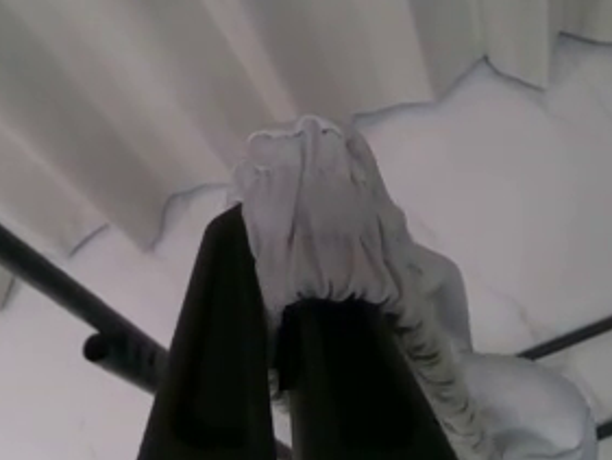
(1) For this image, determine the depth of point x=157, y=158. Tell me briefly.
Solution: Roughly 1.38 m.
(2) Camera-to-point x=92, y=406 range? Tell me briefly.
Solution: Depth: 1.34 m.
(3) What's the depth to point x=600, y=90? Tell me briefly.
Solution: Close to 1.36 m.
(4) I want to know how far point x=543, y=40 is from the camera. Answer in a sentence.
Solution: The depth is 1.29 m.
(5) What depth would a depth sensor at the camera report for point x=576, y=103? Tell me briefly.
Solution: Around 1.36 m.
